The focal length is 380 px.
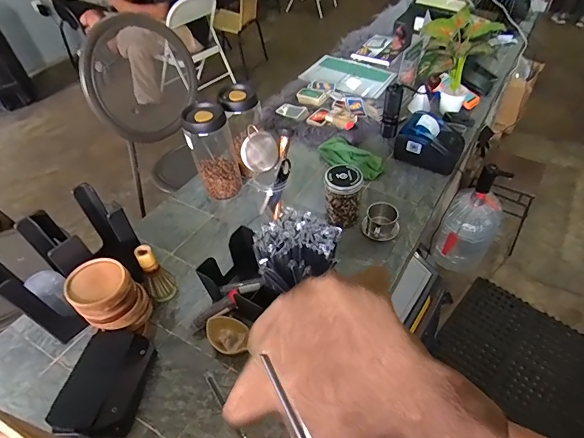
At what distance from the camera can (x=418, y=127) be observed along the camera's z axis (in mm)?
1070

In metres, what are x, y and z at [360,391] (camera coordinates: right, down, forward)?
(0.067, 0.167, 0.346)

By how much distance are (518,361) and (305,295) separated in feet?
5.92

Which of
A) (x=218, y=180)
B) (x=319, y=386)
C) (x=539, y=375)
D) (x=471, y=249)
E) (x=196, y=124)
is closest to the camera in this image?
(x=319, y=386)

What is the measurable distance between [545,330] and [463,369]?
0.53m

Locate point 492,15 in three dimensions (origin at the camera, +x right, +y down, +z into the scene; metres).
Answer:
(0.947, -0.951, 1.763)

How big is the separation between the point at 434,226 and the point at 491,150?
3.037 feet

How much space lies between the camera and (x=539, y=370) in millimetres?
1618

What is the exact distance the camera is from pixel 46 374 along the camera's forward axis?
2.428 feet

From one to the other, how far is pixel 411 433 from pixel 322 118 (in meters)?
1.06

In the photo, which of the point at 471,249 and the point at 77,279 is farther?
the point at 471,249

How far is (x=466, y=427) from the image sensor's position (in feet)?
1.05

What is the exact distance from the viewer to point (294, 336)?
0.36 m

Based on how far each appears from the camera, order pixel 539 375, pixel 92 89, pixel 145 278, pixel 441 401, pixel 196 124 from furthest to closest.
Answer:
1. pixel 539 375
2. pixel 92 89
3. pixel 196 124
4. pixel 145 278
5. pixel 441 401

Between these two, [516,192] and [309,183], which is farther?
[516,192]

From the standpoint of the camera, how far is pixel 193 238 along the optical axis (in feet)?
3.18

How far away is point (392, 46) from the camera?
1.69m

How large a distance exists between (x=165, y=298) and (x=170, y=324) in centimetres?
6.7

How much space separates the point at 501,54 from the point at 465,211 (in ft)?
2.37

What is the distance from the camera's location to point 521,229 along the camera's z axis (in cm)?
227.4

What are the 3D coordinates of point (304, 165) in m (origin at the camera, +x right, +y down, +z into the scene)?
(0.041, -0.157, 1.146)

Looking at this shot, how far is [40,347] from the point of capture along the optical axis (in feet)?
2.56

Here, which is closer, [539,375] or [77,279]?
[77,279]
